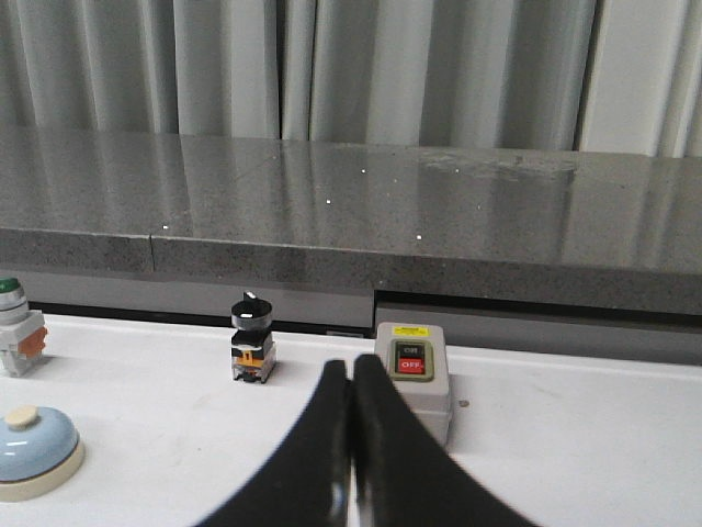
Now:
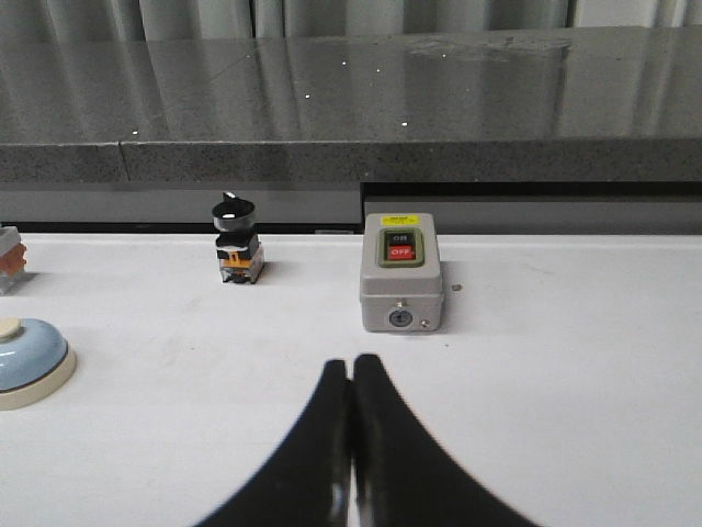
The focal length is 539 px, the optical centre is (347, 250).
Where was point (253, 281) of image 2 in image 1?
[264, 381]
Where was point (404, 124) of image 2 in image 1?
[418, 237]
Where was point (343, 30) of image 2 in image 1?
[364, 137]
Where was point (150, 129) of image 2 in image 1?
[180, 224]
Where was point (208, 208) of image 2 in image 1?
[226, 303]
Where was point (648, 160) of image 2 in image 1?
[652, 292]
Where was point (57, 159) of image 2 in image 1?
[89, 248]
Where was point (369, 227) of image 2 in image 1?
[380, 336]
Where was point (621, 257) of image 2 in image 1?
[626, 384]
